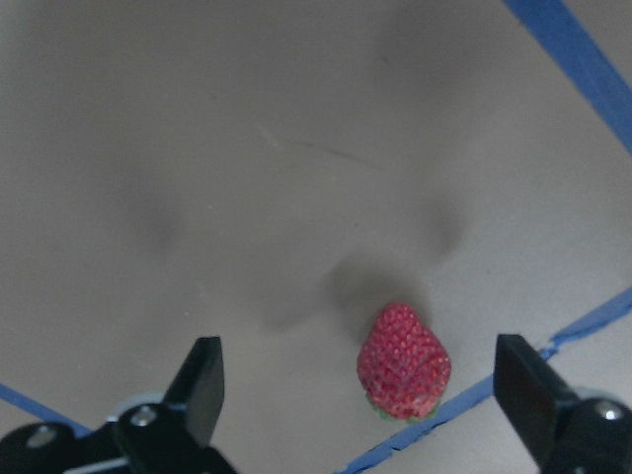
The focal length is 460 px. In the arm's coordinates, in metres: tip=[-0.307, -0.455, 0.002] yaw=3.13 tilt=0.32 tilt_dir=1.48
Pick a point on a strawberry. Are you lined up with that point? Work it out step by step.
Strawberry: at (405, 367)
Spot straight below the gripper: (357, 345)
Error right in the image ~ 0.015 m
Error up in the image ~ 0.000 m
Image right, in the arm's axes = (cos(yaw), sin(yaw)) = (cos(3.13), sin(3.13)) = (-1.000, 0.012)
Image up, in the arm's axes = (-sin(yaw), cos(yaw)) = (-0.012, -1.000)
Move = error right * image right + error up * image up = 0.015 * (-1.000, 0.012) + 0.000 * (-0.012, -1.000) = (-0.015, 0.000) m
Goal = tip + move = (-0.307, -0.455) + (-0.015, 0.000) = (-0.322, -0.455) m
Distance to move = sqrt((-0.015)**2 + 0.000**2) = 0.015 m
Lined up (within 0.02 m)? 0.015 < 0.02, so yes
